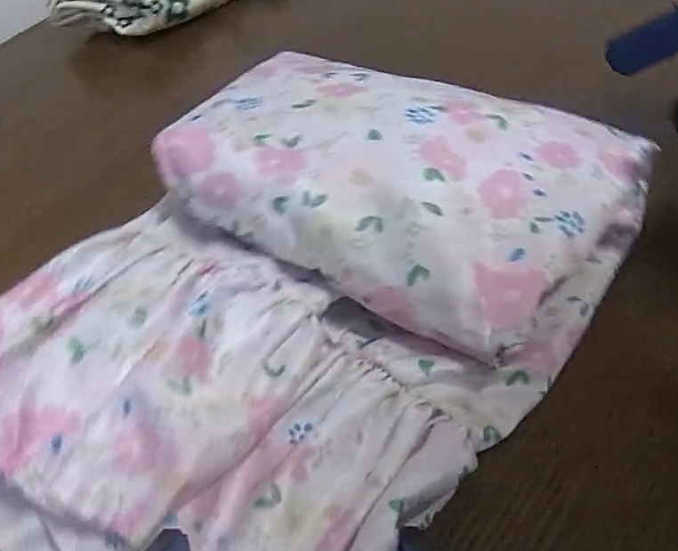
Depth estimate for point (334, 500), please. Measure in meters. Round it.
0.16 meters

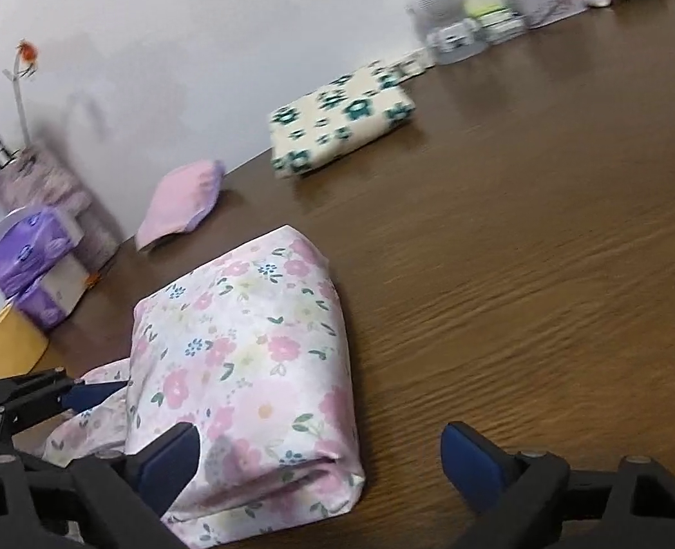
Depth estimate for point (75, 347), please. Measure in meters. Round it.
0.49 meters

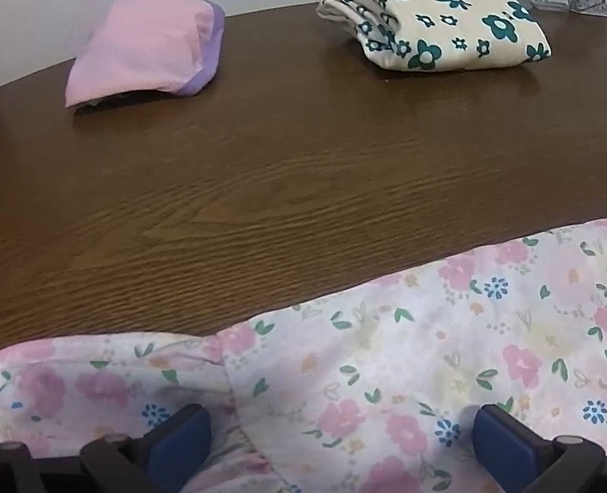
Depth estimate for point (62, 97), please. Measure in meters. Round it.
0.38 meters

